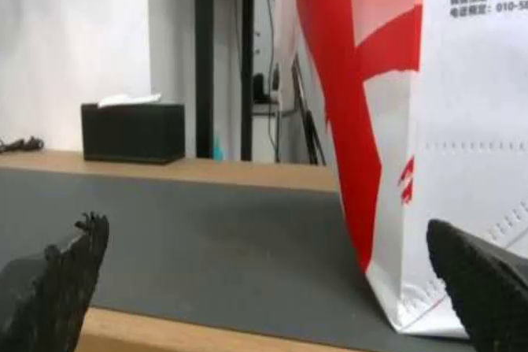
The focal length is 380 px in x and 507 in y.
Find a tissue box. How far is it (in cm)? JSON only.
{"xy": [143, 133], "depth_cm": 82.7}
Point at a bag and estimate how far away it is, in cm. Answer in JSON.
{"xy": [461, 57], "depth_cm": 23.7}
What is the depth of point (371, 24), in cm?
26.7
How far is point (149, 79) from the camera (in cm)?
93.8
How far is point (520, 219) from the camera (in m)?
0.239
